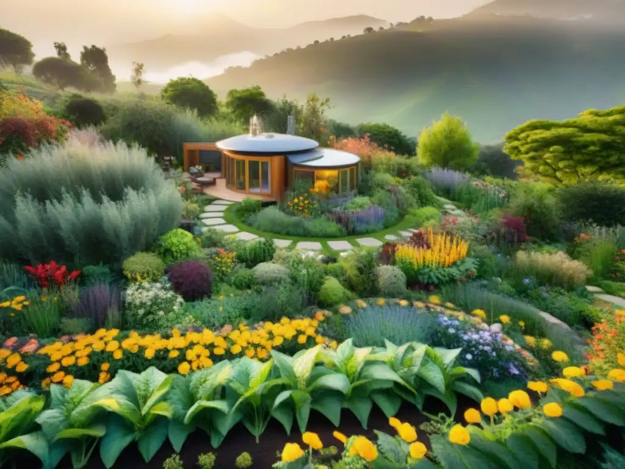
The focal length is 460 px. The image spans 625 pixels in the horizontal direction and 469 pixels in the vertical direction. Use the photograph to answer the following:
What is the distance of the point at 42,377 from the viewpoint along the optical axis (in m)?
4.05

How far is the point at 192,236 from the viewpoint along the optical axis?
795 cm

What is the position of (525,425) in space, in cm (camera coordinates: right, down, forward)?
(119, 106, 257)

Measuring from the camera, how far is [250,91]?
2788cm

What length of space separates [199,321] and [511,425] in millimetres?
3551

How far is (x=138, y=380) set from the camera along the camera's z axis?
335 centimetres

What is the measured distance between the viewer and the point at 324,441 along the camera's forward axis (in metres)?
3.07

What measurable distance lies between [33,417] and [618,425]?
3547 mm

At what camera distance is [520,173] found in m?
21.2

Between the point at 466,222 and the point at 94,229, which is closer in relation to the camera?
the point at 94,229

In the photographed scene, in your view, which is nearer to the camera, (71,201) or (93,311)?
(93,311)

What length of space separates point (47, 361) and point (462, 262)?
5.79 meters

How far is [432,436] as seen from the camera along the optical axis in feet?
8.08

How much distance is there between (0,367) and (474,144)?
18.9 meters

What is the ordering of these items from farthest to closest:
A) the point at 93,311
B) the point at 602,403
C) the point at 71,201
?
the point at 71,201, the point at 93,311, the point at 602,403

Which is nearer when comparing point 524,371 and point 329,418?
point 329,418

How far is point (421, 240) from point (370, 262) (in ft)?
4.73

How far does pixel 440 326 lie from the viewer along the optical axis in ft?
15.1

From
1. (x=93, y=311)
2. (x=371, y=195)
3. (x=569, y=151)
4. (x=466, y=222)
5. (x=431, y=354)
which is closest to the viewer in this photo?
(x=431, y=354)

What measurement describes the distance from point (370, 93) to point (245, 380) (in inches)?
1989

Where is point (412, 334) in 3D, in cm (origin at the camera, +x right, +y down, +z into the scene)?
(99, 99, 459)

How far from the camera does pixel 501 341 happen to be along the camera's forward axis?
4.25 metres

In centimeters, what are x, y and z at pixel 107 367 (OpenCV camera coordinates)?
(-170, 110, 383)
